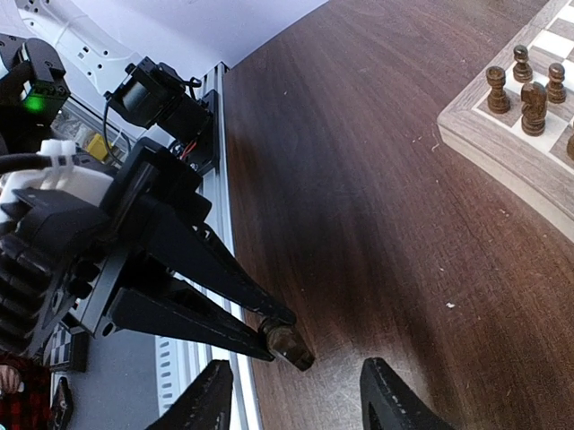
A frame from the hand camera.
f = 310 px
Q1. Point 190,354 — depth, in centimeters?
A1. 25.6 cm

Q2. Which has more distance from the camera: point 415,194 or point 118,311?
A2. point 415,194

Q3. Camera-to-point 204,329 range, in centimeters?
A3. 12.0 cm

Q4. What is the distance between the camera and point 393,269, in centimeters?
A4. 19.4 cm

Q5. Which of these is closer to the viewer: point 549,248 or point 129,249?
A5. point 129,249

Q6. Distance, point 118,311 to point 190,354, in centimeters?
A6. 17.4 cm

